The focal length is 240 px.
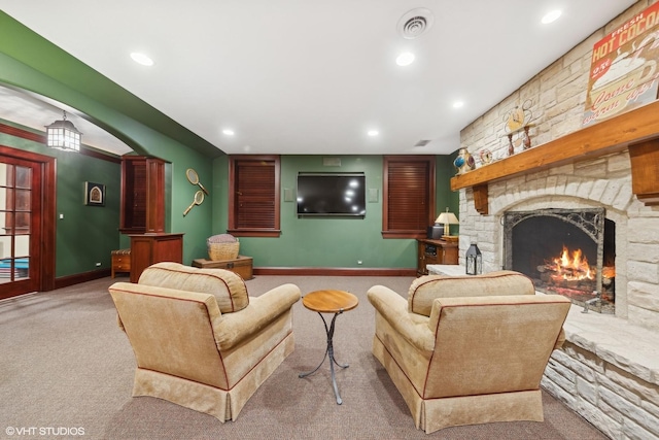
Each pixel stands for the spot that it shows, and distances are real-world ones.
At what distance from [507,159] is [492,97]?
0.78m

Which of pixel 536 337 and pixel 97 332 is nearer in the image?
pixel 536 337

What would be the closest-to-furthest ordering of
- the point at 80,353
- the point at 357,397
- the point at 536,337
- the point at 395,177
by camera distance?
1. the point at 536,337
2. the point at 357,397
3. the point at 80,353
4. the point at 395,177

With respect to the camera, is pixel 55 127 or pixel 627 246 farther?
pixel 55 127

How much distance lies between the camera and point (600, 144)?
1549 mm

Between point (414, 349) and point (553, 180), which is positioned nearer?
point (414, 349)

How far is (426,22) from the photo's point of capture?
1614 millimetres

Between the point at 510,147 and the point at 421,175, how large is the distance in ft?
8.50

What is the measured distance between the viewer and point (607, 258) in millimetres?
1819

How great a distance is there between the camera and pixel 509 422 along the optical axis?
139 centimetres

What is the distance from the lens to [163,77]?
2.27m

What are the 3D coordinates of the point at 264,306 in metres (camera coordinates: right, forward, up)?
(-0.44, 1.61, -0.58)

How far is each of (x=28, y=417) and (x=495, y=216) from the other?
4.22 meters

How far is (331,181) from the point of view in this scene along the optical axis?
4961 mm

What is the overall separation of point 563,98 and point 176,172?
4.98m

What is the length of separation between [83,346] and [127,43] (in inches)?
104

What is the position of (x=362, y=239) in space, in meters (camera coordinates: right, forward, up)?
(0.70, 5.01, -0.41)

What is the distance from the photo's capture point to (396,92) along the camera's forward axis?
251 centimetres

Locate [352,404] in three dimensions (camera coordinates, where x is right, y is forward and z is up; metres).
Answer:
(0.15, 1.53, -1.19)

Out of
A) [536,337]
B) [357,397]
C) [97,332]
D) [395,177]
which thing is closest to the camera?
[536,337]

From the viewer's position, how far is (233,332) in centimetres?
130

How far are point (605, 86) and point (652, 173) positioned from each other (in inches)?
27.9

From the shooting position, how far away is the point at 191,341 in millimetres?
1328
